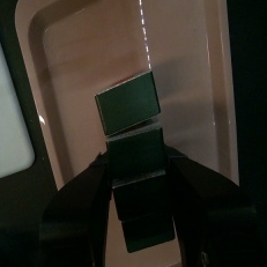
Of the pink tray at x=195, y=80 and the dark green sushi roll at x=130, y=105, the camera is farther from the pink tray.
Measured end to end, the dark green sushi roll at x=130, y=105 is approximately 3.4 cm.
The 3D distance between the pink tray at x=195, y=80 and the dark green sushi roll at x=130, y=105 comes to 7.2 cm.
